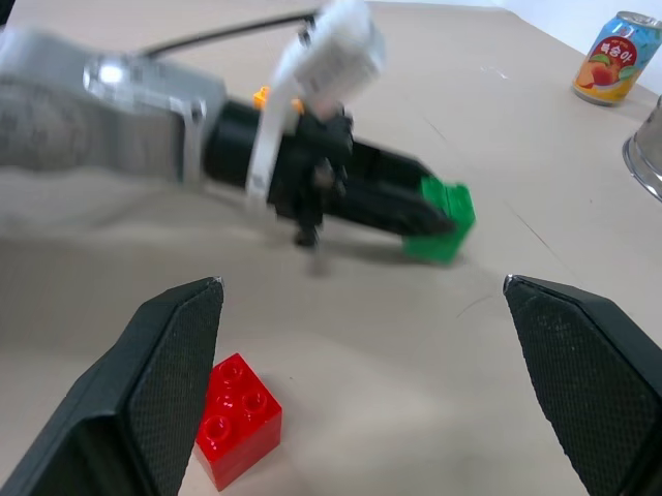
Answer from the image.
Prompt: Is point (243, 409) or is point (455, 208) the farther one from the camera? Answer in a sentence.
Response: Of point (243, 409) and point (455, 208), the more remote from the camera is point (455, 208).

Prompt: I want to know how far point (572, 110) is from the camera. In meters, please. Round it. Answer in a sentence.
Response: The camera sees point (572, 110) at a depth of 0.50 metres.

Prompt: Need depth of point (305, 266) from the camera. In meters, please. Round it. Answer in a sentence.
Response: The depth at point (305, 266) is 0.25 metres.

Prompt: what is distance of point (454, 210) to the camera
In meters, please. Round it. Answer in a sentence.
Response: The photo places point (454, 210) at a depth of 0.25 metres.

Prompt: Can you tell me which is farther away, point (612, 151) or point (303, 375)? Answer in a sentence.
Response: Between point (612, 151) and point (303, 375), the object deeper in the scene is point (612, 151).

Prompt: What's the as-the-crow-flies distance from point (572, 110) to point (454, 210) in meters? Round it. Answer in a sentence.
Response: Point (572, 110) and point (454, 210) sit about 0.37 metres from each other.

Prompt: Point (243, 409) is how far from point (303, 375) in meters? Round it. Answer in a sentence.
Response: The distance of point (303, 375) from point (243, 409) is about 0.05 metres.

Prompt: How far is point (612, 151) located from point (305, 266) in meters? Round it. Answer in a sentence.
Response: The straight-line distance between point (612, 151) and point (305, 266) is 0.39 metres.

